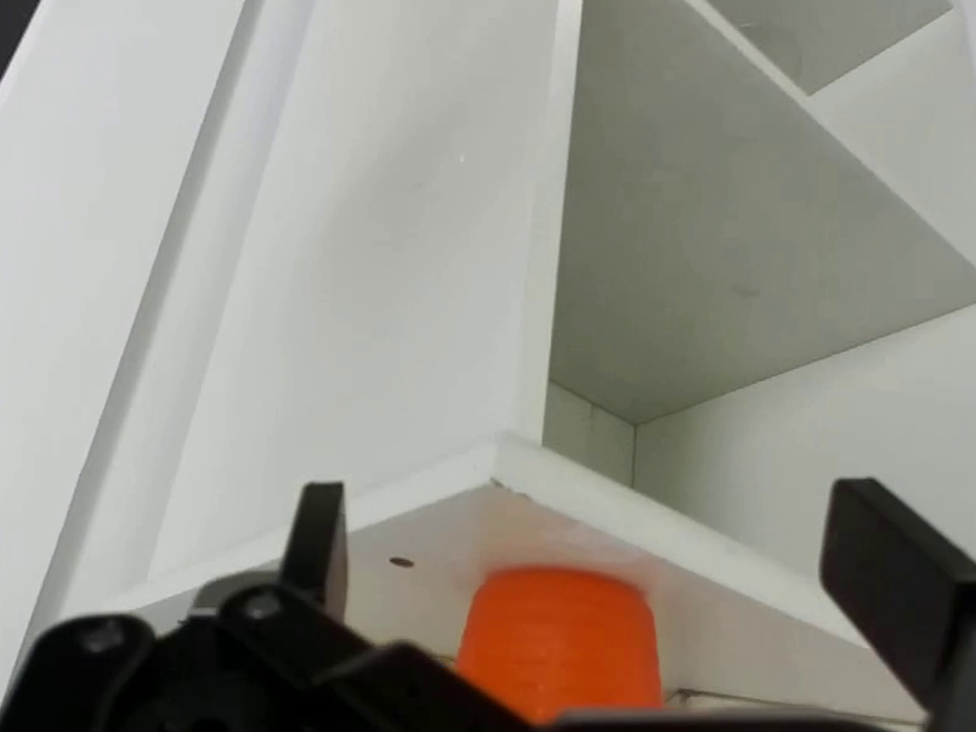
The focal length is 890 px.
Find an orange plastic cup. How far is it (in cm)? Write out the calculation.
Pixel: (559, 650)
Endpoints: (458, 653), (655, 633)
Span in the image = √((655 - 458)² + (653 - 633)²) = 198 px
Actual span ≈ 6.0 cm
Distance = focal length · actual span / span in the image = 890 · 6.0 / 198 = 27.0 cm
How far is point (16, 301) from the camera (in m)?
0.498
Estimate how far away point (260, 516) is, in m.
0.368
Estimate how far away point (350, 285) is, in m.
0.385
